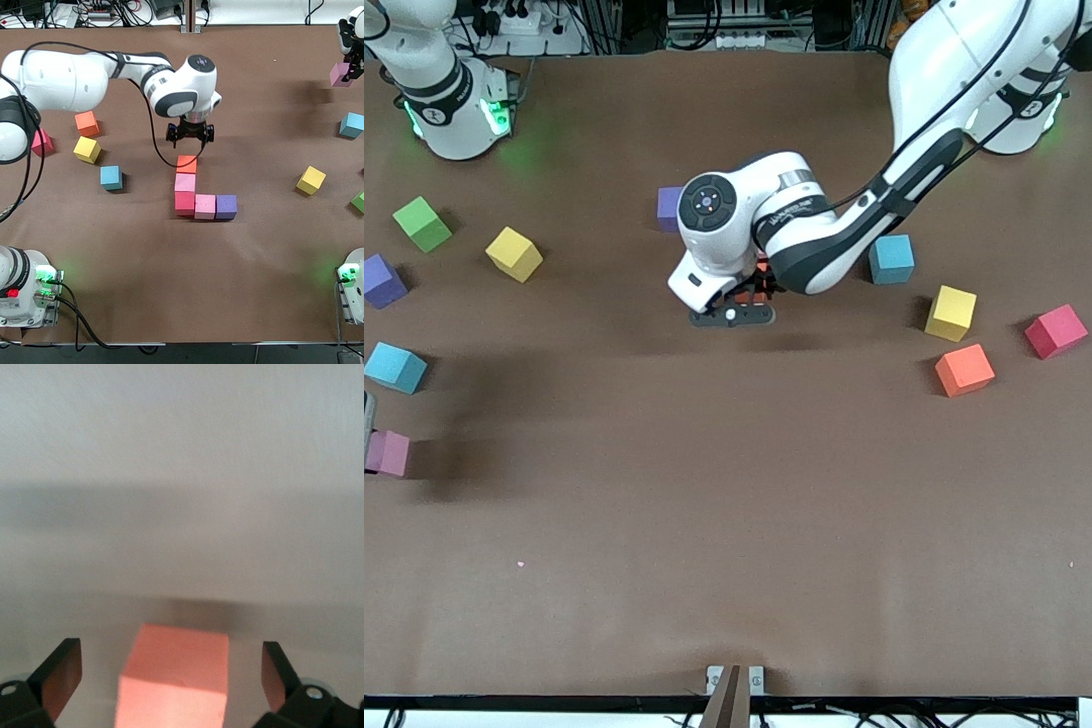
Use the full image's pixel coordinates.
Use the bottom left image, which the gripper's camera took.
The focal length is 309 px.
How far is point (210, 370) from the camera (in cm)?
17.4
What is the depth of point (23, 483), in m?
0.206
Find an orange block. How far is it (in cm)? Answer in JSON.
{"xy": [173, 680], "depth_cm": 17.4}
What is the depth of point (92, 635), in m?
0.233
